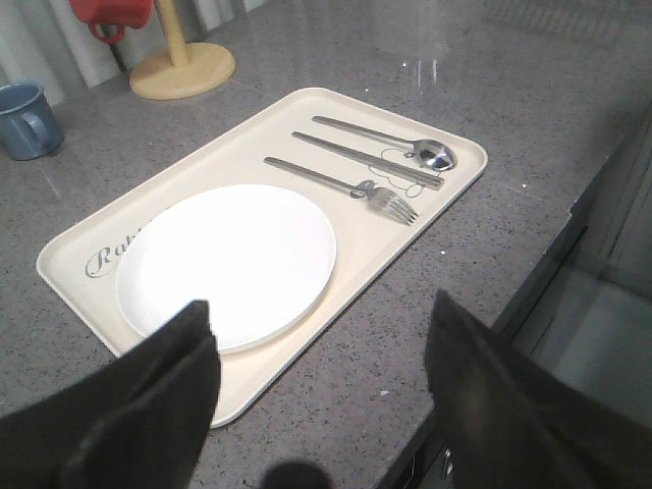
Operator: Depth of the spot at <301, 175> from the viewer (mm)? No need to be exact.
Robot: 523 mm
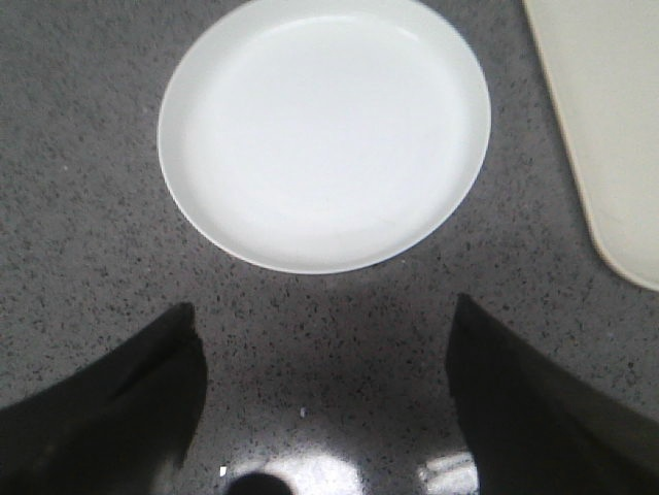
Operator: Depth of the spot at <377, 453> from the viewer (mm)? No need to be exact.
Robot: 239 mm
